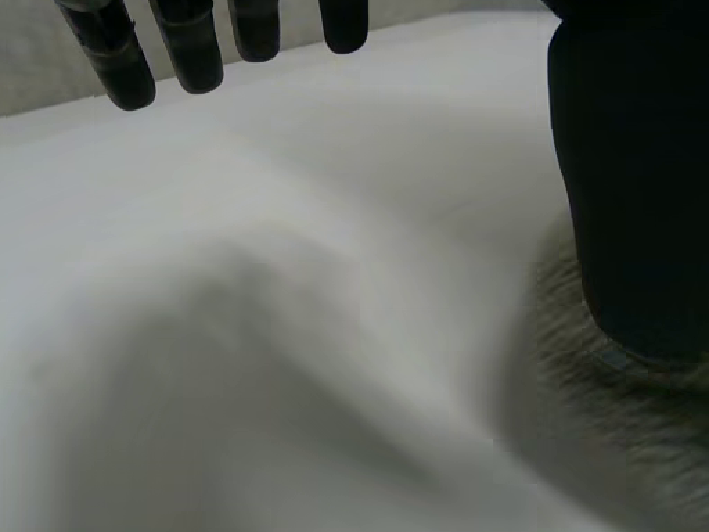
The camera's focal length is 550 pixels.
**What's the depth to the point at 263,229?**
About 27.1 cm from the camera.

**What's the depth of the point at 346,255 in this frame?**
The point at 346,255 sits about 24.4 cm away.

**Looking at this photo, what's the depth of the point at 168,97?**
It's 56.9 cm away.

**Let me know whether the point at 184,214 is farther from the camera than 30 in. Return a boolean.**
false

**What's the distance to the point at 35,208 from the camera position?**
32.5 cm from the camera.

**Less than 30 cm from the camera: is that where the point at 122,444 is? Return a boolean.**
true

